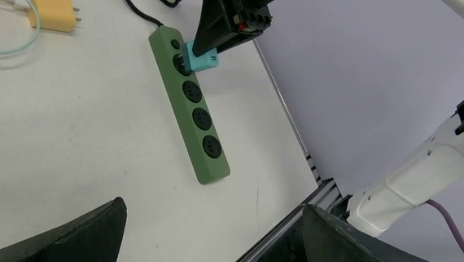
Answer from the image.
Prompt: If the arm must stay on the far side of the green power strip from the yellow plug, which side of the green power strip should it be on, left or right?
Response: right

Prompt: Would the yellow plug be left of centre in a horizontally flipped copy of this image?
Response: no

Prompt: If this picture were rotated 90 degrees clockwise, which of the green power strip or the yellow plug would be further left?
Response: the green power strip

